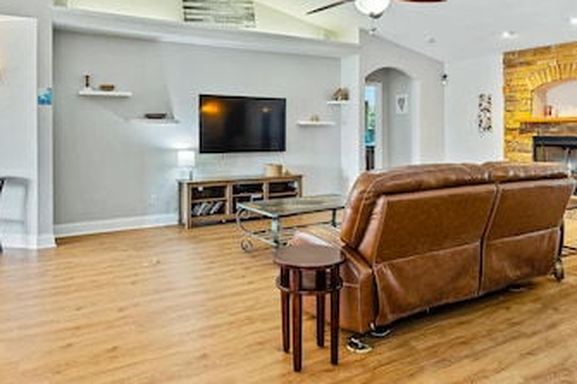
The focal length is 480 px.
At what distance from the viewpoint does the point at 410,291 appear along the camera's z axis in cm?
290

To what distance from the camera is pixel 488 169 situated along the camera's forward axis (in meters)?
3.10

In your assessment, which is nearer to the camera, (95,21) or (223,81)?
(95,21)

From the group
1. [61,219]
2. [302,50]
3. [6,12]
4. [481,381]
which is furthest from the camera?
[302,50]

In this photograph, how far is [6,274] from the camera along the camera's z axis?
419cm

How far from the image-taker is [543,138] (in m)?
6.67

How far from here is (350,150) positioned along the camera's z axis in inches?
292

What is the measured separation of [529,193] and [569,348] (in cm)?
98

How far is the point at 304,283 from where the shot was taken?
256 cm

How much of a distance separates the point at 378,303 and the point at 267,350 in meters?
0.66

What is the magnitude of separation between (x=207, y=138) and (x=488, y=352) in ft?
15.0

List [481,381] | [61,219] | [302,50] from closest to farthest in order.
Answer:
[481,381] → [61,219] → [302,50]

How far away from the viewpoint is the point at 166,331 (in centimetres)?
303

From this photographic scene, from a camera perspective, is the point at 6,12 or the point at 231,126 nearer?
the point at 6,12

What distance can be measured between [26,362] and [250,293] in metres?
1.49

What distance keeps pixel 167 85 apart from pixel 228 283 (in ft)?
10.8

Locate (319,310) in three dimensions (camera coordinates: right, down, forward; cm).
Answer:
(17, 63, 273)

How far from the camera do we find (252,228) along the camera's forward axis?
6.04 meters

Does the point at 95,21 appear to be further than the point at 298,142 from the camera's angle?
No

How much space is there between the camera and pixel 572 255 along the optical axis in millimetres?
4604

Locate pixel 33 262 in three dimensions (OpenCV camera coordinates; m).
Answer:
(-2.34, 0.62, 4.58)

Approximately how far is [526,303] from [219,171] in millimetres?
4324

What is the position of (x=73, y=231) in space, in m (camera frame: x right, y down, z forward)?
(-2.52, 0.43, 5.79)
